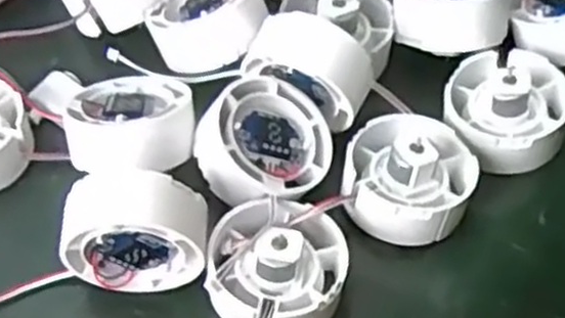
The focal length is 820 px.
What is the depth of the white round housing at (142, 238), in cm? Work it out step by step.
Edges: (60, 231), (206, 231)
True size ≈ 5.5 cm
Size in pixels = 206 - 60 = 146 px
Depth = focal length * true size / size in pixels = 820 * 5.5 / 146 = 30.9 cm
